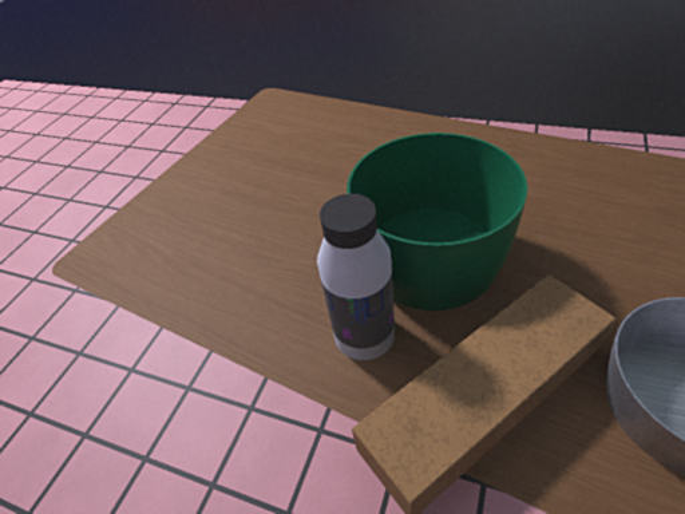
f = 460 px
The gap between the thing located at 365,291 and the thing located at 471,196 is 0.5 cm.
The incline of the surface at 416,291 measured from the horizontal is 81°.
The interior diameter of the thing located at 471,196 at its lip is 11.6 cm.
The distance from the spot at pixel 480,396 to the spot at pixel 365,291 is 8.6 cm.
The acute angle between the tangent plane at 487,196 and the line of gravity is 7°.
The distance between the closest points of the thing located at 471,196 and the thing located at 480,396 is 2.5 cm.
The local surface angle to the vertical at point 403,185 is 7°.
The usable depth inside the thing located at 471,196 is 7.0 cm.
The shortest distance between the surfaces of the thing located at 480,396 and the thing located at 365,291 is 4.0 cm.
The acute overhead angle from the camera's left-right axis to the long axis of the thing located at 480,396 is 36°.
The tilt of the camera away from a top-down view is 43°.
